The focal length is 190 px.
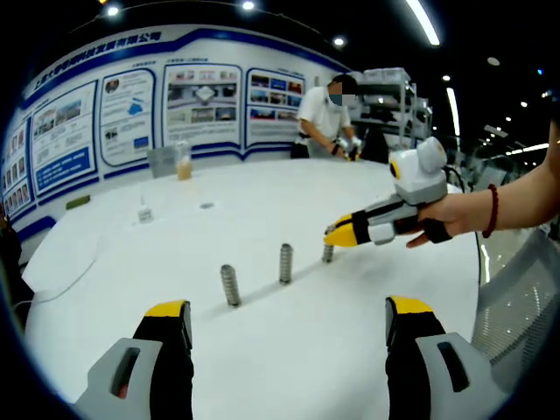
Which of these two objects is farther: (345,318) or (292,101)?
(292,101)

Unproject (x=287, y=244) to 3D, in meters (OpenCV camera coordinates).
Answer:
(0.003, 0.036, 0.218)

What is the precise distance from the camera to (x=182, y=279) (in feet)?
0.73

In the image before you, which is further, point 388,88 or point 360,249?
point 388,88

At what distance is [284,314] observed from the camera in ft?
0.62

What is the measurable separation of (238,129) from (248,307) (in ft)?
7.46

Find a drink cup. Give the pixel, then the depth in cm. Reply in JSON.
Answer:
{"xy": [182, 161], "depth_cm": 70.7}

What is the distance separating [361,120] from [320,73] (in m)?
1.21

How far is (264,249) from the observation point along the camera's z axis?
304mm

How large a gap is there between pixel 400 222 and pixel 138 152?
2.23m

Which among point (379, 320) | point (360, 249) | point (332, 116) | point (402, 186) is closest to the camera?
point (379, 320)

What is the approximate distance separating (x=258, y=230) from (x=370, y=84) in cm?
254.2

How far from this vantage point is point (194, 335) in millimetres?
149

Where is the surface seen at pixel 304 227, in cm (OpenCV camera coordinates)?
(4.0, 2.8, 37.6)

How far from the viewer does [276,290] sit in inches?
8.76

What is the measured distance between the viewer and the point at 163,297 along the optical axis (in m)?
0.19

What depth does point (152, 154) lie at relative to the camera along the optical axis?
114.8 cm

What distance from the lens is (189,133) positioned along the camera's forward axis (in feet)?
5.72

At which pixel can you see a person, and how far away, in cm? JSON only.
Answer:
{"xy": [324, 115], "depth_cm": 135.6}
